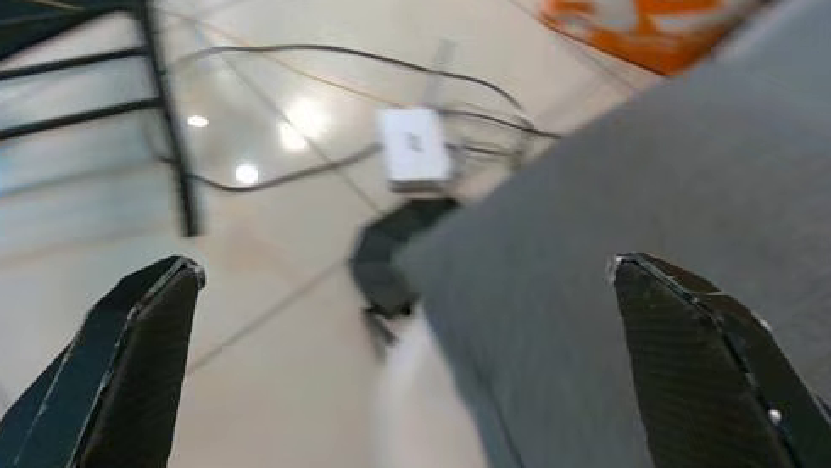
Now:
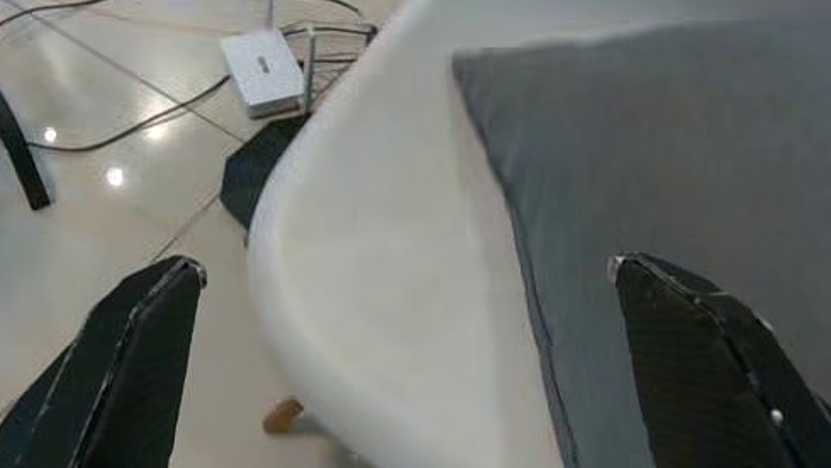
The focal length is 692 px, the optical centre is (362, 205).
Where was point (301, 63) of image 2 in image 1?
[450, 146]
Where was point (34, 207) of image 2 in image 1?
[186, 235]
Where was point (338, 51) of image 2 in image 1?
[486, 141]
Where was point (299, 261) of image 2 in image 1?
[422, 410]
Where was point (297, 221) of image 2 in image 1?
[428, 369]
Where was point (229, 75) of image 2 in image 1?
[382, 145]
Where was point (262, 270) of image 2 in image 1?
[387, 408]
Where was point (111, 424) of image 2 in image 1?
on the gripper
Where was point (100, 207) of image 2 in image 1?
[242, 248]
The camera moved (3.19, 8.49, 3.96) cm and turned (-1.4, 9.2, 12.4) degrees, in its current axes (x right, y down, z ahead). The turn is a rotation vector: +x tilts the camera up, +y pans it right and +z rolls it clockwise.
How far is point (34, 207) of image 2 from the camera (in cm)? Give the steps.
Same point in image 1: (186, 235)
Lens distortion: small
With the camera's turn undone = (186, 235) rotated by (1.4, -9.2, -12.4) degrees = (72, 271)
Parallax in y = 271 − 207 = 64 px
Pixels from centre = 271 − 205 = 66 px
Depth = (focal length × move down − pixels from centre × move ahead) / parallax = (692 × 8.49 − 66 × 3.96) / 64 = (5875.08 − 261.36) / 64 = 5613.72 / 64 = 87.7 cm
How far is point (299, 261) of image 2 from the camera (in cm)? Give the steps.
Same point in image 1: (422, 410)
Lens distortion: small
With the camera's turn undone = (422, 410) rotated by (1.4, -9.2, -12.4) degrees = (352, 385)
Parallax in y = 385 − 261 = 124 px
Pixels from centre = 385 − 205 = 180 px
Depth = (focal length × move down − pixels from centre × move ahead) / parallax = (692 × 8.49 − 180 × 3.96) / 124 = (5875.08 − 712.8) / 124 = 5162.28 / 124 = 41.6 cm
